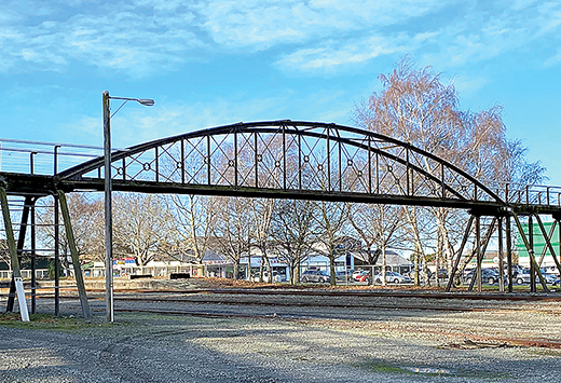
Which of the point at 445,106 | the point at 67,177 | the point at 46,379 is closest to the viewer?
the point at 46,379

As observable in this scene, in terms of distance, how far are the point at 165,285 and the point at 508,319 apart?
3353 centimetres

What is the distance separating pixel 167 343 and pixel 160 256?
215 ft

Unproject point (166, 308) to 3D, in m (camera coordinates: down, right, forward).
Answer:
(4.64, -4.53, 27.65)

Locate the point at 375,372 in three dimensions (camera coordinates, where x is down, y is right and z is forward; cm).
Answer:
(273, 144, 1055)

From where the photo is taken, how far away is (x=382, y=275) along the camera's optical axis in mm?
52396

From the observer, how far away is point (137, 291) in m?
43.8

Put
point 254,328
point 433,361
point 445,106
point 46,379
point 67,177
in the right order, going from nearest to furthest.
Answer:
point 46,379 < point 433,361 < point 254,328 < point 67,177 < point 445,106

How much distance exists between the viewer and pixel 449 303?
27.6 m

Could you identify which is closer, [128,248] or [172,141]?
[172,141]

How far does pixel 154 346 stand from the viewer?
45.6 feet

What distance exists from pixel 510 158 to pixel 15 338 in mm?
41231

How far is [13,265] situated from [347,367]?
46.3ft

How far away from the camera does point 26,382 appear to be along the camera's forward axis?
967cm

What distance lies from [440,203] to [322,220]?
18529mm

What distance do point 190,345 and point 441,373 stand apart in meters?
5.60

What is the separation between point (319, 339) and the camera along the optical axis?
1513 centimetres

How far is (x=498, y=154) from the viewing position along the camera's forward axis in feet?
155

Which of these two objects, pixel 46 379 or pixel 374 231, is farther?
pixel 374 231

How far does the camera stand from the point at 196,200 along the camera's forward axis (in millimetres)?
57421

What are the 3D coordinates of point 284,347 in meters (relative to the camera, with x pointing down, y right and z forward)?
(3.08, 0.07, 13.71)

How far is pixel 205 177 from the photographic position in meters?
55.8

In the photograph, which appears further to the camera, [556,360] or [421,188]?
[421,188]
